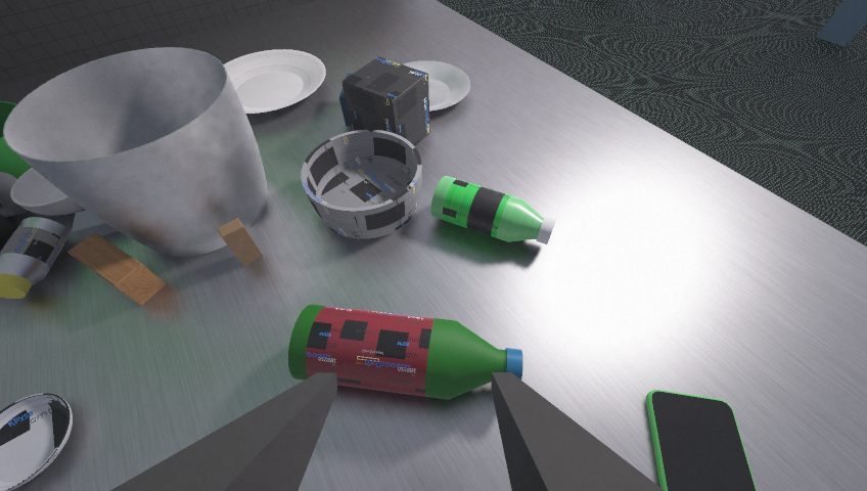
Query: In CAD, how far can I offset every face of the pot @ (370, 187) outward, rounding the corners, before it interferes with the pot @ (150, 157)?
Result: 2.0 inches
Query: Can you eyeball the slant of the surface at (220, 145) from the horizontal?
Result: 89 deg
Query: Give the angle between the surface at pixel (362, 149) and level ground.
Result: 84 deg
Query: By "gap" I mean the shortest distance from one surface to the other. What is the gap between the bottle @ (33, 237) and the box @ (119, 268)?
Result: 1.7 inches
